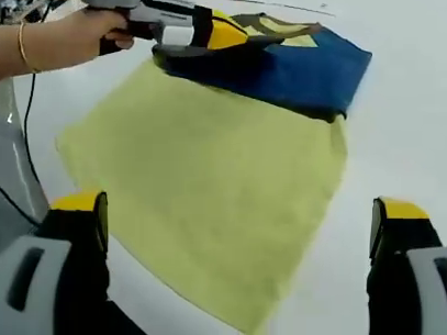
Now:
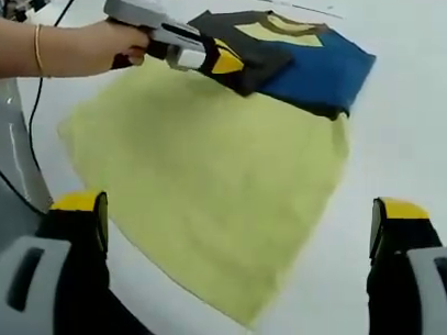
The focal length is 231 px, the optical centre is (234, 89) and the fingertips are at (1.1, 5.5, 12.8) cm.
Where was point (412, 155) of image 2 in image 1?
[413, 152]
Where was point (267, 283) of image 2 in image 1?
[268, 293]
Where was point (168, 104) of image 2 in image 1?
[164, 114]
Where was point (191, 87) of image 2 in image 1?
[187, 96]
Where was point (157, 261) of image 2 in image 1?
[157, 272]
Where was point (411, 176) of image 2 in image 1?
[412, 174]
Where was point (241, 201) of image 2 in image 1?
[239, 209]
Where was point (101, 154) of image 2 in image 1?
[99, 167]
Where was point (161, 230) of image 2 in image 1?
[160, 241]
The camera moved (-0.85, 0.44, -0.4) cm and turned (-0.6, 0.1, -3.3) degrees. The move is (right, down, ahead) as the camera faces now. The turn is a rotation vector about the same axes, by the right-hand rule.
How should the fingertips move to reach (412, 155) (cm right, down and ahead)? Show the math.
In image 1: (413, 152)
Lens distortion: too large to triangulate
Depth by eye: about 19.6 cm
Right of the camera: about 20.0 cm
Down from the camera: about 7.4 cm
From the fingertips = (right, down, depth) - fingertips = (20.0, 7.4, 19.6) - (1.1, 5.5, 12.8) = (18.9, 1.9, 6.8) cm
Between the fingers? no
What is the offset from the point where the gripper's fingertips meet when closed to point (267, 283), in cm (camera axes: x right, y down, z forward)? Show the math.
In image 1: (268, 293)
Lens distortion: too large to triangulate
Depth by eye: about 13.6 cm
Right of the camera: about 2.6 cm
Down from the camera: about 15.7 cm
From the fingertips = (right, down, depth) - fingertips = (2.6, 15.7, 13.6) - (1.1, 5.5, 12.8) = (1.5, 10.2, 0.8) cm
Between the fingers? no
